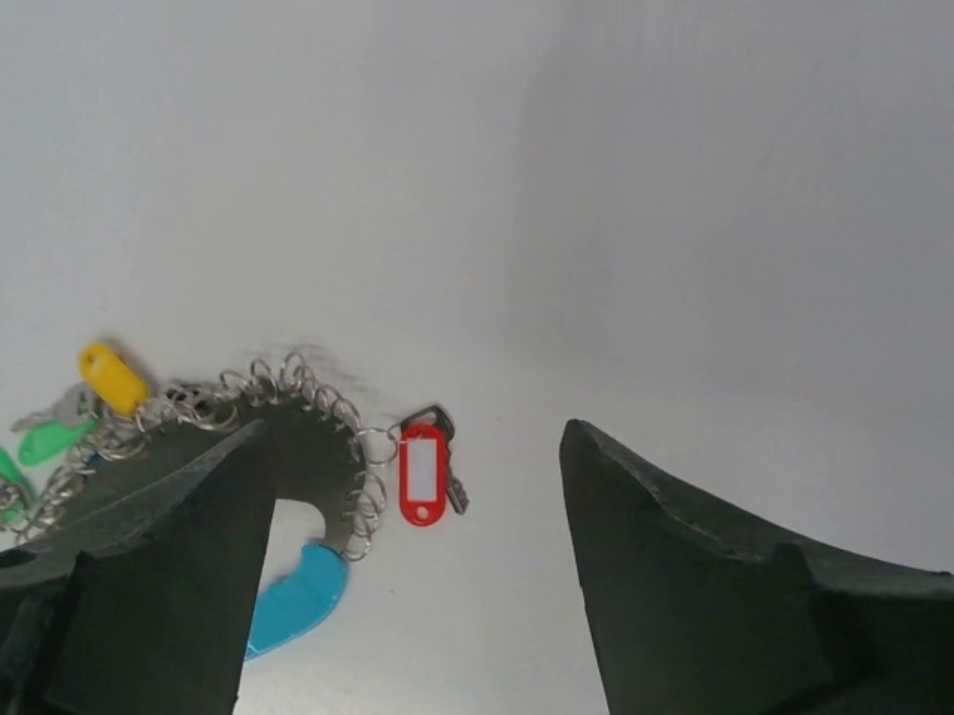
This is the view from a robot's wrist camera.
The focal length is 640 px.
From fingertips to the red-tagged key at [422, 443], what's the distance (millimeters)? No need to be exact. Digits only. 160
gripper to the yellow tag at [111, 379]: go left or go right? left
What forward distance along the gripper's axis separates the fingertips from the yellow tag at [111, 379] (millimeters)? No need to be exact. Digits only. 122
